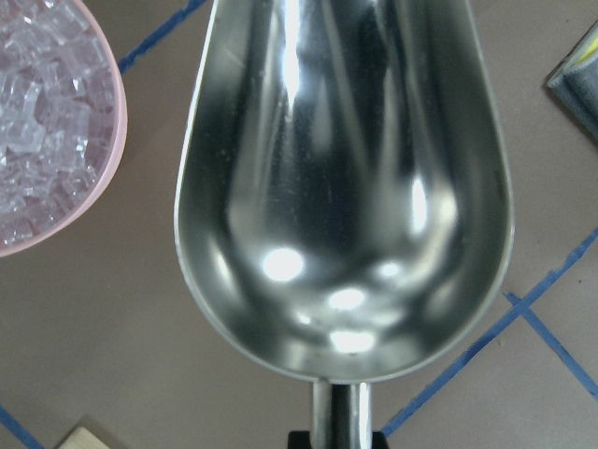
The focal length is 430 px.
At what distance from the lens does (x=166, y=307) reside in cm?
37.3

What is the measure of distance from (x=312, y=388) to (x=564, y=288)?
366 millimetres

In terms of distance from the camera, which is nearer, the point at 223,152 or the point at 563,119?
the point at 223,152

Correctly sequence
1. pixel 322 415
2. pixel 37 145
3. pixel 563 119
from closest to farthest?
pixel 322 415 < pixel 37 145 < pixel 563 119

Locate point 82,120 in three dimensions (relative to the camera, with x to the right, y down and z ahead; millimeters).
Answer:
(-154, -73, 306)

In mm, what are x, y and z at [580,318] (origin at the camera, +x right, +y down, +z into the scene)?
(262, 89, 402)

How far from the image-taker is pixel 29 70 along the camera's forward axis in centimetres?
30.1

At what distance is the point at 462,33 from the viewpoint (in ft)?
0.524

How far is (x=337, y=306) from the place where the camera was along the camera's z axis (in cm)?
13.6

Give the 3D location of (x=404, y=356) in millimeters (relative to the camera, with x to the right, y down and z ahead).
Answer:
(30, 39, 127)

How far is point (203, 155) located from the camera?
146 millimetres

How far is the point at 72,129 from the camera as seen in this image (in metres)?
0.307

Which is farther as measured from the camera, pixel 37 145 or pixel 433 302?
pixel 37 145

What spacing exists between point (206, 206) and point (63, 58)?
23.0 centimetres

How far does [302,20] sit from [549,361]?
394mm

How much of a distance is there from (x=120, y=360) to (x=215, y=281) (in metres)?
0.288

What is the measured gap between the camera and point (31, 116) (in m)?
0.304

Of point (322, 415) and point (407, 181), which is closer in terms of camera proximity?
point (322, 415)

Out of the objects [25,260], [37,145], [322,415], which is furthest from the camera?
[25,260]

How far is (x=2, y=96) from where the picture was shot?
0.304 m

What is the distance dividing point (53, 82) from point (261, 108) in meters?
0.226

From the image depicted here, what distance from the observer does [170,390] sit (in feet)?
1.235

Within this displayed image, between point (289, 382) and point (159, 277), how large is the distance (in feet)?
0.481
